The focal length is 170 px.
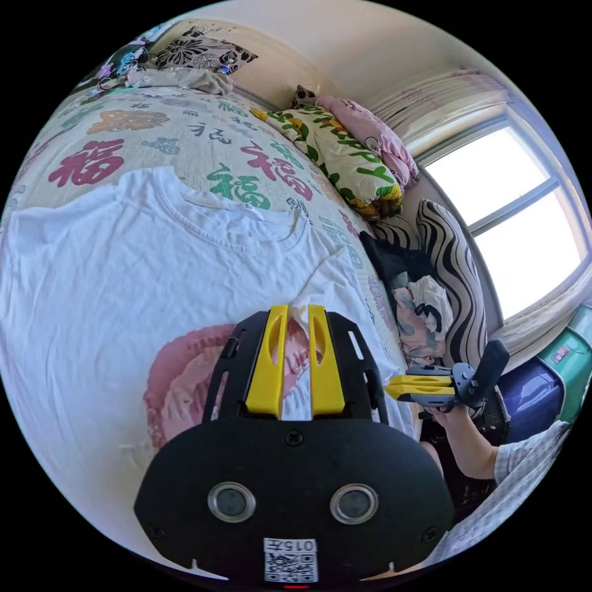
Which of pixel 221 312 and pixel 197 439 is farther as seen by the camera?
pixel 221 312

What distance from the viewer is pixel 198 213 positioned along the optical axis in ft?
0.610

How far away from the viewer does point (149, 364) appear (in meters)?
0.106

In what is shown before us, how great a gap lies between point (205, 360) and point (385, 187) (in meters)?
1.043

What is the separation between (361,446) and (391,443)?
1.1 cm

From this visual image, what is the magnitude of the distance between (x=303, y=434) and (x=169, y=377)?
0.429ft

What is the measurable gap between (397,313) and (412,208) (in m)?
0.977

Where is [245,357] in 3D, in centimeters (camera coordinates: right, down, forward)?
(-2.6, 2.7, 8.0)

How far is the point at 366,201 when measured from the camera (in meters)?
0.772

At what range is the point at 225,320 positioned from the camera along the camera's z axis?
16.8 cm

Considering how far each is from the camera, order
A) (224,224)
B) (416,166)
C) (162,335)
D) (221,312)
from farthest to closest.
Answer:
1. (416,166)
2. (224,224)
3. (221,312)
4. (162,335)

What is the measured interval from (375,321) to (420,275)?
1.470 feet

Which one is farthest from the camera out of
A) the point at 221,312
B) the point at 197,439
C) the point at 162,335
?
the point at 221,312

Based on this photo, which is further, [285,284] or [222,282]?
[285,284]

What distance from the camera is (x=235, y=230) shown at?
217 mm

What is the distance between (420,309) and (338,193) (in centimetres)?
69.1

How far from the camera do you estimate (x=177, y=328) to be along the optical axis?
0.133m

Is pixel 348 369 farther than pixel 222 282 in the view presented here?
No

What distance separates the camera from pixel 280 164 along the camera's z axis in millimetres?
439

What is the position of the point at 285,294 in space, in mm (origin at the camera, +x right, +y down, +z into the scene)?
(-19, -10, 237)

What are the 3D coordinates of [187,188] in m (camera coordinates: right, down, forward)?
(-0.161, -0.163, 0.186)

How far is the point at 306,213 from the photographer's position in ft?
1.300

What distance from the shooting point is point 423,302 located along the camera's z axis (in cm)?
54.1
